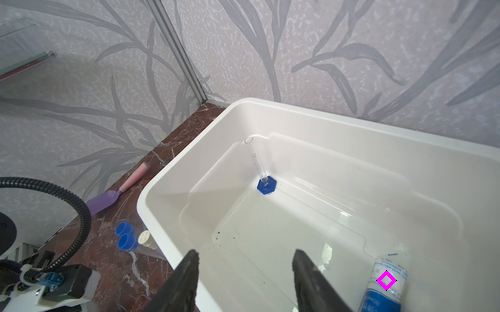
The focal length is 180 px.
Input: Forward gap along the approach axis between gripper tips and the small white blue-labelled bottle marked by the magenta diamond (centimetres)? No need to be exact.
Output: 7
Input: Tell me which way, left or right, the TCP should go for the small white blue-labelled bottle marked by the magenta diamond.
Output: right
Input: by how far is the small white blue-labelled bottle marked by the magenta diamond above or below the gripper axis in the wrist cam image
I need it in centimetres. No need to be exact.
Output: down: 14
